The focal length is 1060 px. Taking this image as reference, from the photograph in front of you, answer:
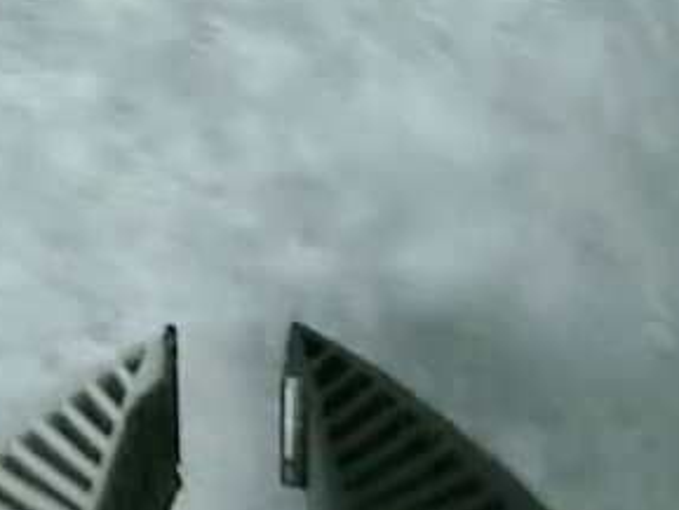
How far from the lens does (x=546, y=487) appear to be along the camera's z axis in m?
0.160

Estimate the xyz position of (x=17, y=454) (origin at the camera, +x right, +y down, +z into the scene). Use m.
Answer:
(-0.030, 0.019, 0.100)

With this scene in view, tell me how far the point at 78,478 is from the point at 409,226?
74mm

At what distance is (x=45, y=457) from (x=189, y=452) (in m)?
0.056

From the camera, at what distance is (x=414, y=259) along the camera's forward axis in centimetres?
15.9

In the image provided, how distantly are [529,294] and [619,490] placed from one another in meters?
0.030

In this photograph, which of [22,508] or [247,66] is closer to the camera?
[22,508]

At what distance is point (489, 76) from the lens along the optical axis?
0.524ft

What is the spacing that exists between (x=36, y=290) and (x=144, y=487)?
54mm

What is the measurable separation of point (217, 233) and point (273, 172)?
0.49 inches

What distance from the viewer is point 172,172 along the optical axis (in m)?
0.157

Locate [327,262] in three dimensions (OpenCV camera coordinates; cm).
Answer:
(-0.2, 0.1, 15.8)

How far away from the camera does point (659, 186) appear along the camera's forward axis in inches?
6.34

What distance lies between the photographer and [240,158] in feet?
0.517

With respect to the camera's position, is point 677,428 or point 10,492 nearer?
point 10,492

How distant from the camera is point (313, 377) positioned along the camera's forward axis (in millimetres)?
120

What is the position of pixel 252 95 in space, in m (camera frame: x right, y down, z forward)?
(-0.013, -0.024, 0.158)

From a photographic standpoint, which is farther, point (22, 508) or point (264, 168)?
point (264, 168)

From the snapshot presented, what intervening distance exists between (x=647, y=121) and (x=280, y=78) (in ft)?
0.180

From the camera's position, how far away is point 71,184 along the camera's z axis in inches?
6.15

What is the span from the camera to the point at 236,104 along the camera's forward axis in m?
0.158
